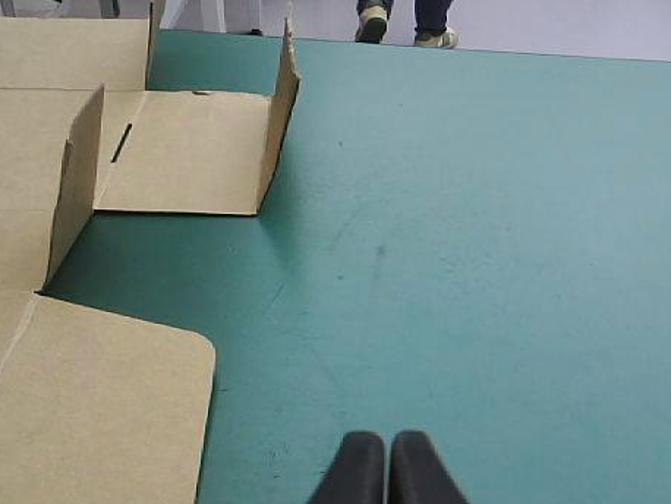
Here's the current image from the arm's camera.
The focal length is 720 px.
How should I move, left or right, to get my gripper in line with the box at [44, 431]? Left
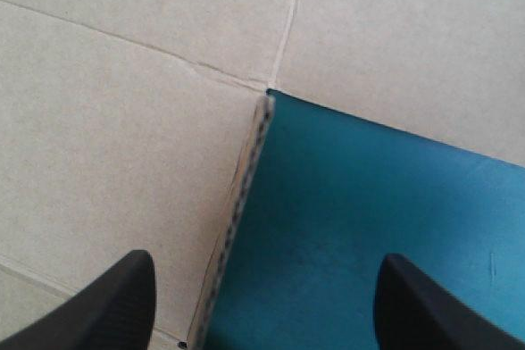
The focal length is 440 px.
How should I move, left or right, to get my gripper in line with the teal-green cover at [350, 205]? Right
